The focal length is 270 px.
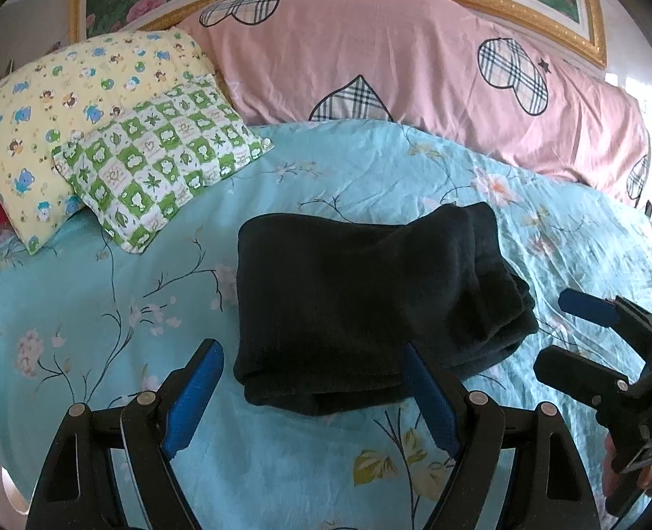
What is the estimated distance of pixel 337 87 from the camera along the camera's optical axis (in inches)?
18.69

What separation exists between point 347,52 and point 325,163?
0.248 m

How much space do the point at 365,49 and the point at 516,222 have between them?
42.1cm

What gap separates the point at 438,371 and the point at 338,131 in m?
0.507

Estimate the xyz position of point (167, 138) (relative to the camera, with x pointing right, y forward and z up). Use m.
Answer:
(-0.249, 0.347, 0.204)

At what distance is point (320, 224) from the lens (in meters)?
0.221

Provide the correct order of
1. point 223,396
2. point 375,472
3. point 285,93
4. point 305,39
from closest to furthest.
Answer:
point 375,472, point 223,396, point 305,39, point 285,93

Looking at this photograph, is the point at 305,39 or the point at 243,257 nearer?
the point at 243,257

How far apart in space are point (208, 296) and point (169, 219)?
0.597 ft

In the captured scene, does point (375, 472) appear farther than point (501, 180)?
No

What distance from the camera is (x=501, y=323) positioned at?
0.169m

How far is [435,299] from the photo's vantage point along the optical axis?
0.562 ft

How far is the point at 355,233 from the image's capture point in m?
0.219

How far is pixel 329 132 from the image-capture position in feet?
1.632

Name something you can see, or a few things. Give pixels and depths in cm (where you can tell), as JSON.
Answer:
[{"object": "green-checked pillow", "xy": [159, 162], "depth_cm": 33.6}, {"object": "turquoise floral bedsheet", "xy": [98, 290], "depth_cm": 23.9}, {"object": "black pants", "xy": [362, 308], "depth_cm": 16.7}, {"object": "yellow cartoon pillow", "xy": [54, 118]}]

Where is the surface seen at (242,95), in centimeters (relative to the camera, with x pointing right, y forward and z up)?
(-18.1, 49.9, 37.7)

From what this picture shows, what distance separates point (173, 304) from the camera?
0.768 ft

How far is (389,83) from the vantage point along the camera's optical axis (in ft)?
1.469
